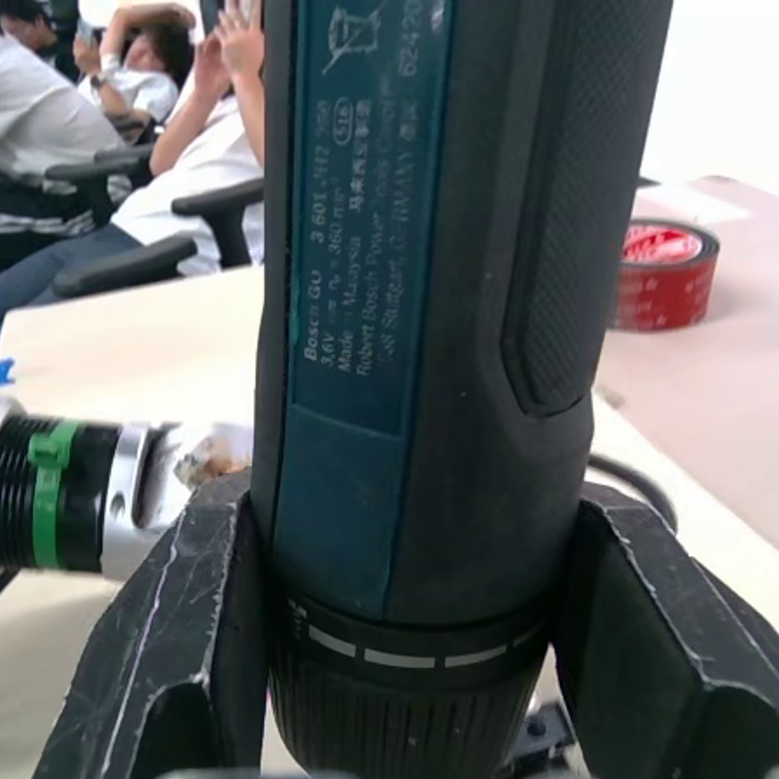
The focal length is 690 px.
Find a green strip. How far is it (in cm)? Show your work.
Location: (51, 451)
Endpoints: (37, 563), (56, 427)
Apparent size = √((56 − 37)² + (563 − 427)²) = 137 px
True size ≈ 5.0 cm
Depth = focal length × true size ÷ apparent size = 690 × 5.0 ÷ 137 = 25.2 cm
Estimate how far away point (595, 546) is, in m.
0.075
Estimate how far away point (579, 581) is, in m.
0.079
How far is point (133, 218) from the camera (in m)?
1.342
